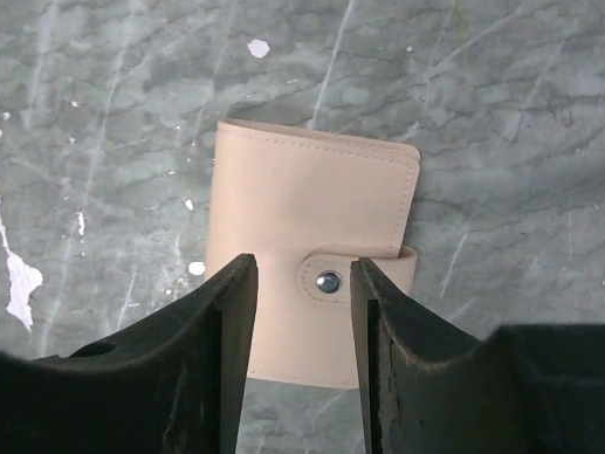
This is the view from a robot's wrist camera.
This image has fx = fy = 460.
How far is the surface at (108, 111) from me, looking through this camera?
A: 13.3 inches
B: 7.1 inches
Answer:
B
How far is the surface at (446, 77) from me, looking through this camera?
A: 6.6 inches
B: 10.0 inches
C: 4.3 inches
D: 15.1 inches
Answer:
A
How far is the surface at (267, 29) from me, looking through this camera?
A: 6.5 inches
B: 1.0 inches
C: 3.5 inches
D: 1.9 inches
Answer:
A
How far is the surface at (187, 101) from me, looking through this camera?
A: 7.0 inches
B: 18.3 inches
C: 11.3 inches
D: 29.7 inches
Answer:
A
